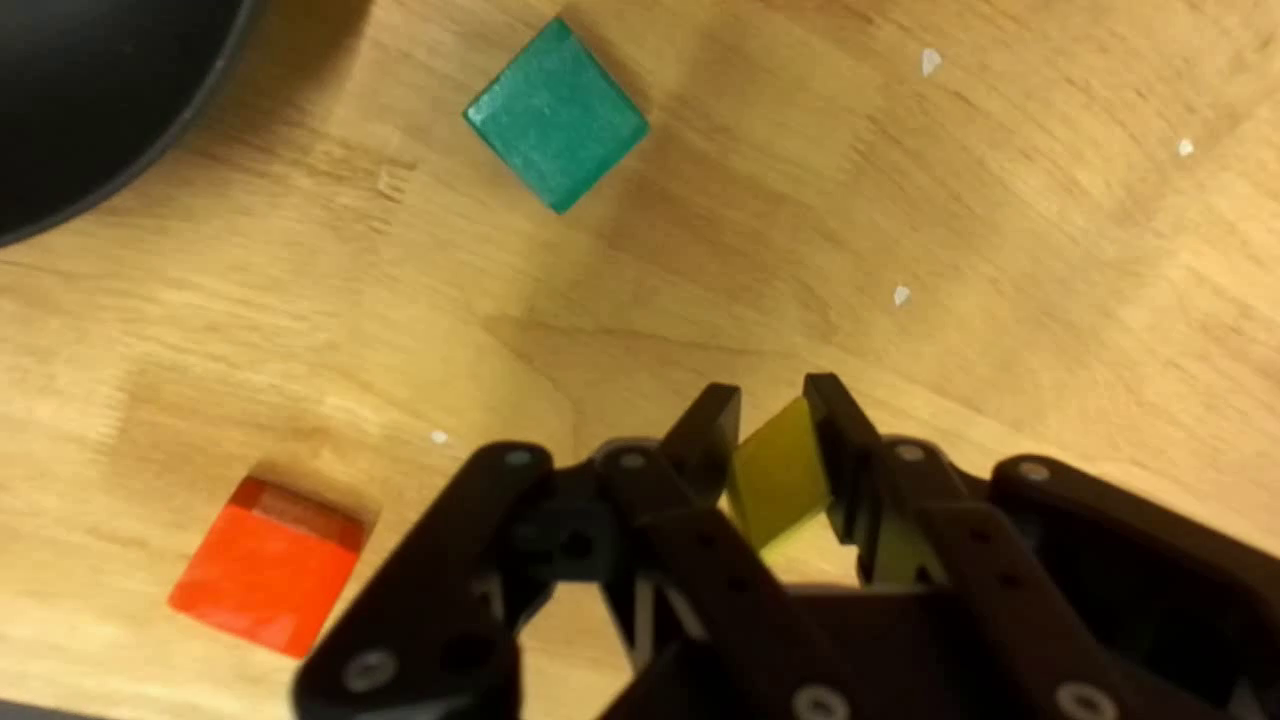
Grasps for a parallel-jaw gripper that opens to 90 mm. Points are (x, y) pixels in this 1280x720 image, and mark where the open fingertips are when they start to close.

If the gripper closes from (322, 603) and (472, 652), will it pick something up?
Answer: No

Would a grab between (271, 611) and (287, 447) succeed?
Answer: Yes

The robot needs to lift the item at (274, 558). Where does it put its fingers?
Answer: [[193, 509], [362, 574]]

